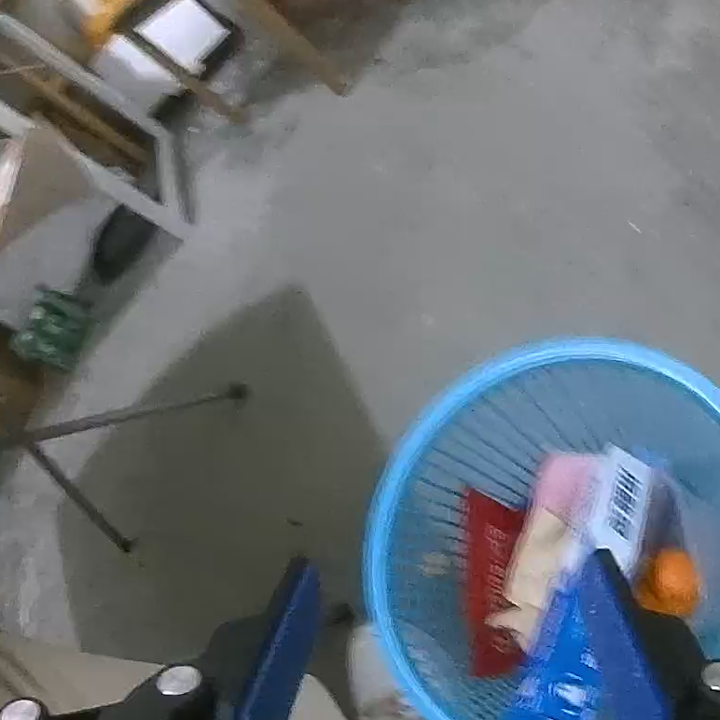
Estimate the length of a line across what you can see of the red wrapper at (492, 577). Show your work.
Physical span ≈ 12.7 cm
Edges: (492, 497), (492, 677)
Apparent span = 677 - 497 = 180 px
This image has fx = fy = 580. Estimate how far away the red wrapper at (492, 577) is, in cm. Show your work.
Depth = focal length × physical span / apparent span = 580 × 12.7 / 180 = 40.9 cm
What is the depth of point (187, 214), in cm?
111.4
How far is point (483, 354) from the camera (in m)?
0.616
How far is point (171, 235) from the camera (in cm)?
112.5
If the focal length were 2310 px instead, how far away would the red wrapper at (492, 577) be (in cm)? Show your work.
Depth = focal length × physical span / apparent span = 2310 × 12.7 / 180 = 163.0 cm
